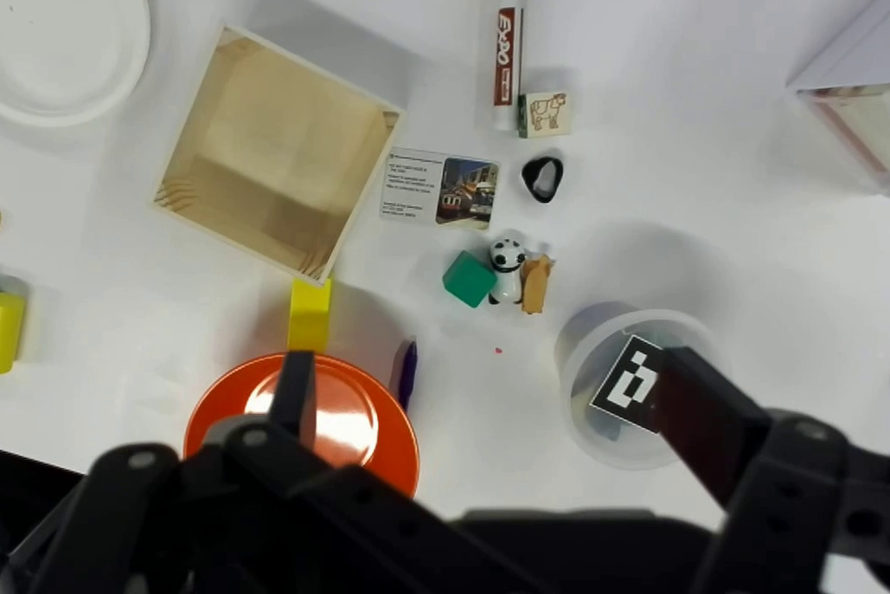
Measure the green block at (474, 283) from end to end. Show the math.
Physical size ≈ 3.6 cm
Edges: (450, 266), (489, 293)
Size in the image = √((489 - 450)² + (293 - 266)²) = 47 px
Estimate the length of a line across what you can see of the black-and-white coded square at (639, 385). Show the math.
Physical size ≈ 5.8 cm
Edges: (623, 420), (657, 346)
Size in the image = √((657 - 623)² + (420 - 346)²) = 81 px
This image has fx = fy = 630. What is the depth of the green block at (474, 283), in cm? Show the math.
Depth = focal length × physical size / size in the image = 630 × 3.6 / 47 = 48.3 cm
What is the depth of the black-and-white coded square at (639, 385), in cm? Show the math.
Depth = focal length × physical size / size in the image = 630 × 5.8 / 81 = 45.1 cm
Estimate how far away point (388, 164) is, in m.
0.484
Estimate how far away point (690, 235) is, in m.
0.490
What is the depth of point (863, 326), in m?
0.503
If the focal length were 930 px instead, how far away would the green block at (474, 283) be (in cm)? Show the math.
Depth = focal length × physical size / size in the image = 930 × 3.6 / 47 = 71.2 cm
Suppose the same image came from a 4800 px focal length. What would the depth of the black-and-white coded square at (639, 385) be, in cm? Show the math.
Depth = focal length × physical size / size in the image = 4800 × 5.8 / 81 = 343.7 cm
